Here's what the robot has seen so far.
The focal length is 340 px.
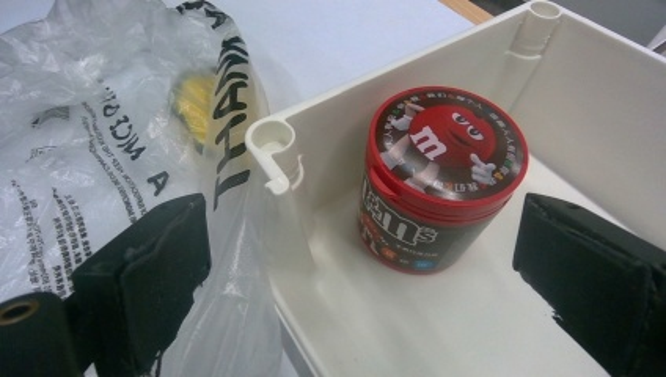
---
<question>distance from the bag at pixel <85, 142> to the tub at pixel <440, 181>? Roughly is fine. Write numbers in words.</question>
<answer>Twenty-one centimetres</answer>
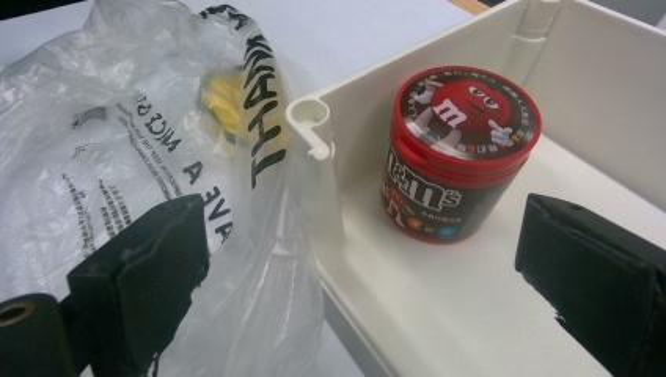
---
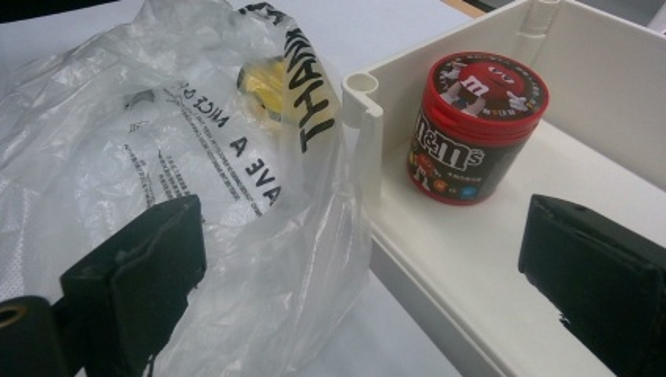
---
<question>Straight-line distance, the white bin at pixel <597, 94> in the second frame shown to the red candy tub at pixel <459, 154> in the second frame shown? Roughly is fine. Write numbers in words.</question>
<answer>Fourteen centimetres</answer>
